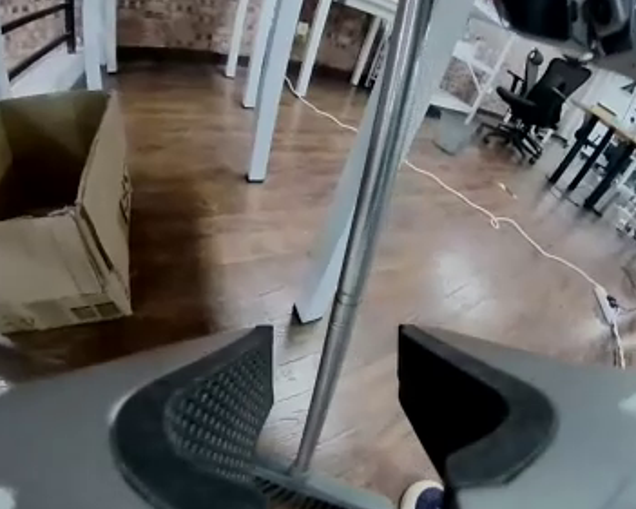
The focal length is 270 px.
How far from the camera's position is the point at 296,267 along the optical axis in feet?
1.69

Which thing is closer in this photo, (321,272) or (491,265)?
(321,272)

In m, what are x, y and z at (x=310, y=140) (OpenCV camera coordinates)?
(-0.027, -0.382, 0.862)

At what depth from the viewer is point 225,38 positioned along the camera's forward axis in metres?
1.09

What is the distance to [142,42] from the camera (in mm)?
967

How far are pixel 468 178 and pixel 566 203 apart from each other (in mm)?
783

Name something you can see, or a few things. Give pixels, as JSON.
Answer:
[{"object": "broom", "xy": [372, 165]}, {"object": "cardboard box", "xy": [19, 214]}]

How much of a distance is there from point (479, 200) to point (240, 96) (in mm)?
1035

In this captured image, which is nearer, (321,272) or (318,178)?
(321,272)

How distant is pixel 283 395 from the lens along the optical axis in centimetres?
37.1

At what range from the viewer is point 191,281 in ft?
1.43

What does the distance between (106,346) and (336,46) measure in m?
1.90

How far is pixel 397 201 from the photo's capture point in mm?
786

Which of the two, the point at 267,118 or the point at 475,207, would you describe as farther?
the point at 475,207

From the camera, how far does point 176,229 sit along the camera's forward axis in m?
0.49

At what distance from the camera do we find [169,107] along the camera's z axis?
0.77m

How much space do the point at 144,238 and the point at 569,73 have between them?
8.376 feet

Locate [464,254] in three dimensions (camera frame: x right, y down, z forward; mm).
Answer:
(405, 10, 704)
